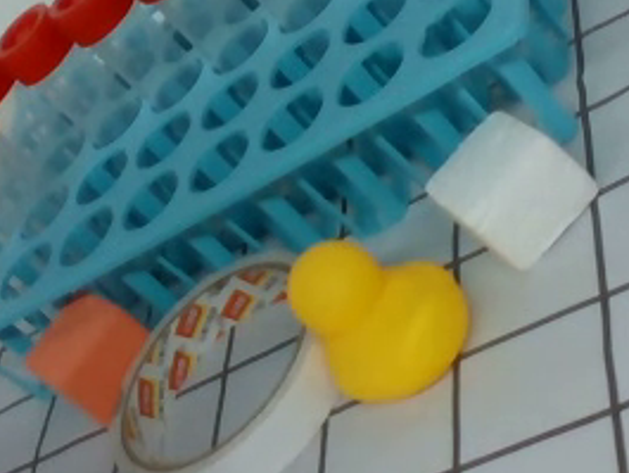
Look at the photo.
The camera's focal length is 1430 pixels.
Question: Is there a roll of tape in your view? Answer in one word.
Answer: Yes

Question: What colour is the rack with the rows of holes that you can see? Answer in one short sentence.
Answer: The rack is blue.

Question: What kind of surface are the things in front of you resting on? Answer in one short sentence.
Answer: They are on a white surface with a grid of dark lines.

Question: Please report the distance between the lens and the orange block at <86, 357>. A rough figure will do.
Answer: 0.47 meters

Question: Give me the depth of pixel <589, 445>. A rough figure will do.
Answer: 0.35 meters

